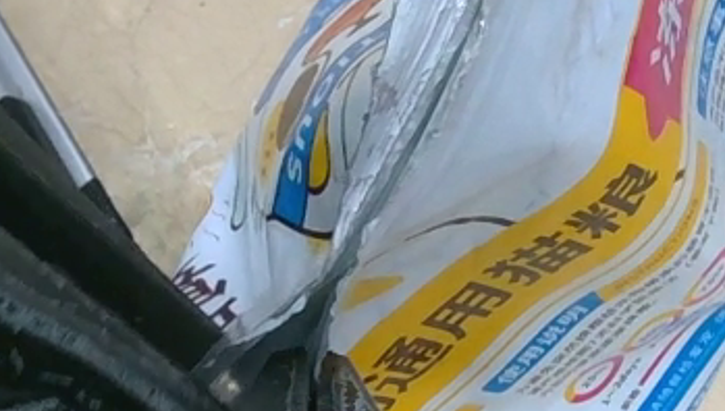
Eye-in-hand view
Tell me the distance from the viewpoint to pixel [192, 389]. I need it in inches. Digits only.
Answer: 4.9
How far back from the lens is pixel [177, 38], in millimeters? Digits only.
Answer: 461
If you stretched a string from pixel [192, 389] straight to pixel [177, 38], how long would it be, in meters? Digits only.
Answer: 0.362
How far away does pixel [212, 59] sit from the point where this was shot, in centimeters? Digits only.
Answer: 45.3
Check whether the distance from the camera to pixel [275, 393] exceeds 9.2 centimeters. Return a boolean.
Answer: true
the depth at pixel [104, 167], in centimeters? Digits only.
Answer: 46.9
